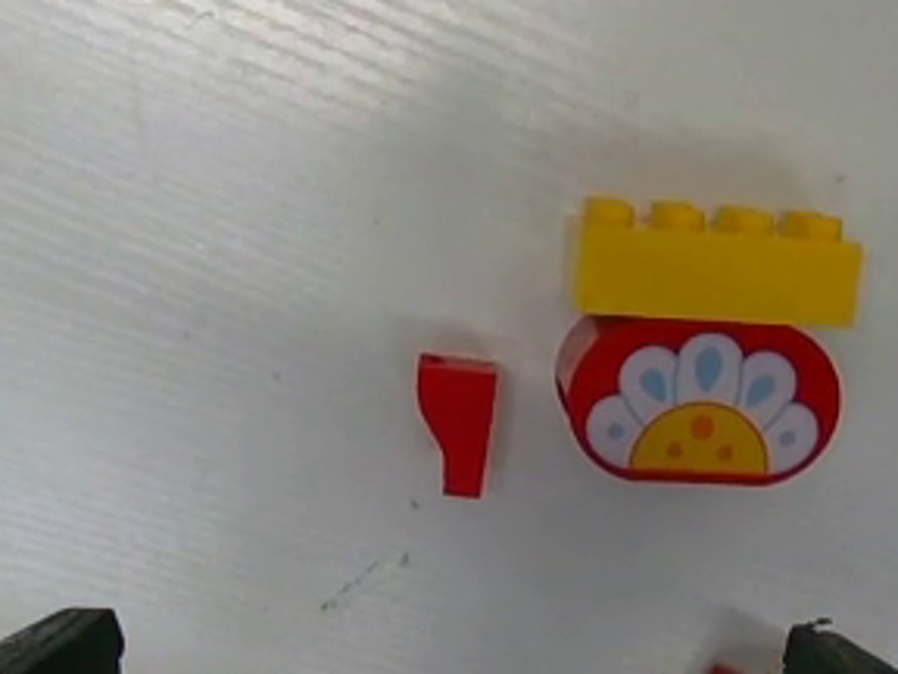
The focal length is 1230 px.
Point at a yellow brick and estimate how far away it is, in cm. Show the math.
Pixel: (746, 263)
Opposite edges: (575, 255), (858, 271)
Apparent size = sqrt((858 - 575)^2 + (271 - 255)^2) = 283 px
Actual size ≈ 6.4 cm
Depth = focal length * actual size / apparent size = 1230 * 6.4 / 283 = 27.8 cm
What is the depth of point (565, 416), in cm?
29.3
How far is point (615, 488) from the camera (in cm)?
32.0
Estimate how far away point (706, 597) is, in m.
0.33
